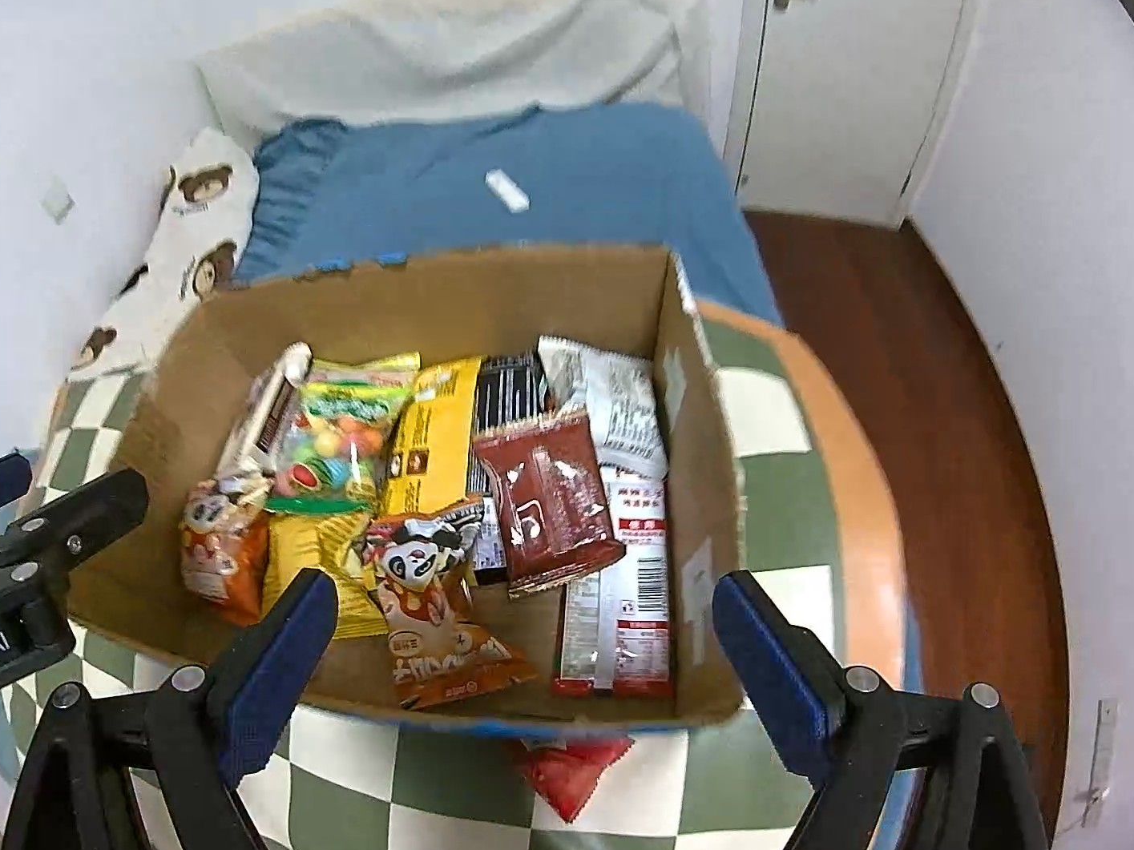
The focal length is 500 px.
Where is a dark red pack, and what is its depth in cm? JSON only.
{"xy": [551, 510], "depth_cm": 23.6}
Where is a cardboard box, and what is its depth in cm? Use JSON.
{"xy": [696, 454], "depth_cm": 21.7}
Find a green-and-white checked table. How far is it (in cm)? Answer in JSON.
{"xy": [463, 823], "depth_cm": 19.3}
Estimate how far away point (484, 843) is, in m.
0.187
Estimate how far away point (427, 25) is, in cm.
94.7
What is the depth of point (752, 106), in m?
1.175
